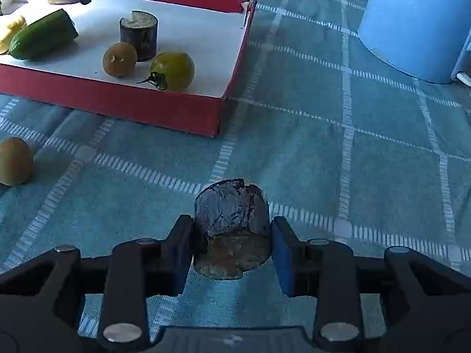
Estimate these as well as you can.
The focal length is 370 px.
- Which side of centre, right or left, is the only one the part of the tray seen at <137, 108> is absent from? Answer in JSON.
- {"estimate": "right"}
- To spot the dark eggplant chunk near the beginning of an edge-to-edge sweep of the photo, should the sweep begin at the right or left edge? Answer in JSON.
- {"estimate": "left"}
